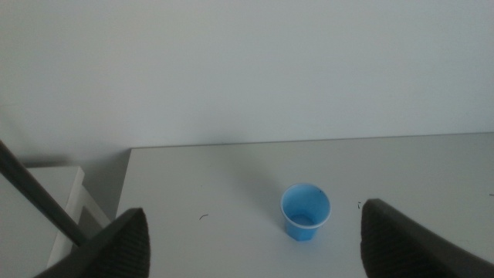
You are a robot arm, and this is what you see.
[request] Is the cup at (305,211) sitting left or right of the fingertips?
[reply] right
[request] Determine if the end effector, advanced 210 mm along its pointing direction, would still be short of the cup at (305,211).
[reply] yes
